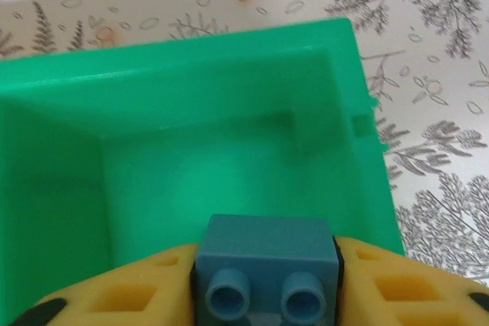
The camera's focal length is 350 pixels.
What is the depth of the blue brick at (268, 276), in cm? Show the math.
True size ~ 3.3 cm
Edge pixels: (193, 276), (340, 276)
Apparent size = 340 - 193 = 147 px
Depth = focal length * true size / apparent size = 350 * 3.3 / 147 = 7.9 cm
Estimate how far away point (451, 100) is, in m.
0.185
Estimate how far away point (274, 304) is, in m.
0.078
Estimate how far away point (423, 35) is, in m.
0.191
